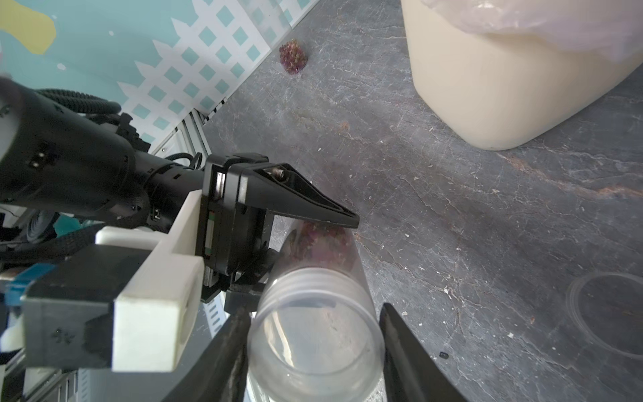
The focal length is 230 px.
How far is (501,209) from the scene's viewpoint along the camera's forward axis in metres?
0.26

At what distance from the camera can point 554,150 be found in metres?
0.26

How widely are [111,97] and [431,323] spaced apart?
738 millimetres

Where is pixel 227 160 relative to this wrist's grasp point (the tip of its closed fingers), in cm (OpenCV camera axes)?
(-5.7, -7.1, 4.8)

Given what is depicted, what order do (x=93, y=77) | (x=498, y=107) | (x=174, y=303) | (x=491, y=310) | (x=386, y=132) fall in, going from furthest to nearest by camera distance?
(x=93, y=77) > (x=386, y=132) > (x=491, y=310) > (x=498, y=107) > (x=174, y=303)

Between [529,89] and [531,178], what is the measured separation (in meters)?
0.13

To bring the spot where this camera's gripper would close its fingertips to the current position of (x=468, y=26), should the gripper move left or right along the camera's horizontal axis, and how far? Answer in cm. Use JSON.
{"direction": "right", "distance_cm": 8.4}

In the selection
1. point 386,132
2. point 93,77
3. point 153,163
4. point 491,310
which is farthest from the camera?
point 93,77

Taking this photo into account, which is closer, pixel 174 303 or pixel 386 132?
pixel 174 303

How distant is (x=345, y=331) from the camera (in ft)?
0.28

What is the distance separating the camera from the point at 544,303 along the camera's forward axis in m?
0.23

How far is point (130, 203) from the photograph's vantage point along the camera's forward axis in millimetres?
151

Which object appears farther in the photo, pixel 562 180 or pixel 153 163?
pixel 562 180

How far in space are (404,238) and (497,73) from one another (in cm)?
18.9

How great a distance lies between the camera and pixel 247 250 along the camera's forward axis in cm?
16.8

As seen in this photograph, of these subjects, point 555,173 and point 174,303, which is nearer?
point 174,303

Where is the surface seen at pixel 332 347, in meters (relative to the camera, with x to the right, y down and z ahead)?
(0.006, 0.054, 0.085)

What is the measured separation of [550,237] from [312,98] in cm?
39.4

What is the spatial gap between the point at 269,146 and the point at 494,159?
0.37 m

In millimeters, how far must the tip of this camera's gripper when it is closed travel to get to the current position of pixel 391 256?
229

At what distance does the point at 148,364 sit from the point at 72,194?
0.11 meters

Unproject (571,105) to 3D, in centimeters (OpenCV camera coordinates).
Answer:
(24.6, -8.0, 21.6)

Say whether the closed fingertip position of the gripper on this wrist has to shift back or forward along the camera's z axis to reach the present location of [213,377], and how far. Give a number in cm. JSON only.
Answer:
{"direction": "back", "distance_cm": 3.3}

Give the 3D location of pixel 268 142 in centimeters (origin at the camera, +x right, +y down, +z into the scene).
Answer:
(-9.9, -10.0, 46.0)

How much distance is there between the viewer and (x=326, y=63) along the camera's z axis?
0.46 m

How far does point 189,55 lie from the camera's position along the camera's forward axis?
0.54m

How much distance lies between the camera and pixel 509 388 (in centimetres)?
22.0
